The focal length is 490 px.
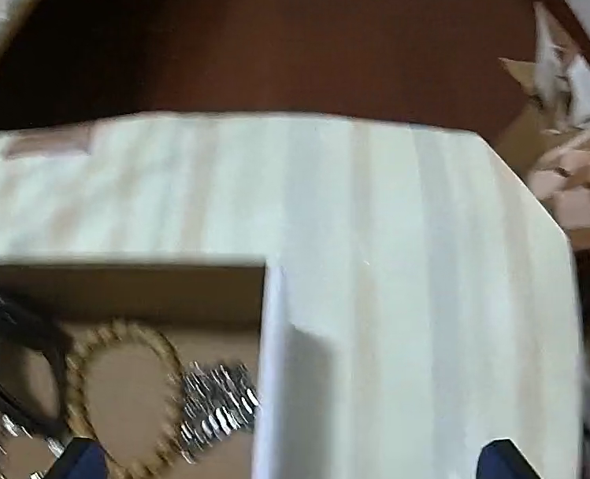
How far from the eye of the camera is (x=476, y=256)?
0.248m

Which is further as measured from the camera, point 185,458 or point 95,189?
point 95,189

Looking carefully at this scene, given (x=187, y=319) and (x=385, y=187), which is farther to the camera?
(x=385, y=187)

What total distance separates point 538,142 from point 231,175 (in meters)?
0.506

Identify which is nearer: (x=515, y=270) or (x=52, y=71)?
(x=515, y=270)

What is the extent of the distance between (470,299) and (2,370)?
0.857 ft

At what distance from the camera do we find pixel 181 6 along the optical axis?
45.21 inches

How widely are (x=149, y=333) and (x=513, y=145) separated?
618 mm

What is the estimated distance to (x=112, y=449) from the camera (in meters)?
0.211

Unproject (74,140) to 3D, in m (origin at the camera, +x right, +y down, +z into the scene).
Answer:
(-0.154, -0.074, 0.314)

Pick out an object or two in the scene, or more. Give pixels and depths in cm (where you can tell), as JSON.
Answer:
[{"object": "wooden bead bracelet", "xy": [125, 397]}, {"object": "open cardboard box", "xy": [267, 405], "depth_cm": 15.3}, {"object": "black strap", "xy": [19, 358], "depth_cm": 23.7}, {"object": "silver watch band", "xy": [220, 401]}]

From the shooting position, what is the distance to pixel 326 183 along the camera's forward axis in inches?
10.97

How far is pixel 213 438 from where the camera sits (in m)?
0.211

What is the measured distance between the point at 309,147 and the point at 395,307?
11.3 centimetres

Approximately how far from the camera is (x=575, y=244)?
46.4 cm

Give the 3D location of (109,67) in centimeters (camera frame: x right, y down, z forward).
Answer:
(-43.0, -41.9, 103.9)

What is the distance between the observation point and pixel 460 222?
0.846 feet

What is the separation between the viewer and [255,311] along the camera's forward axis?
8.59 inches
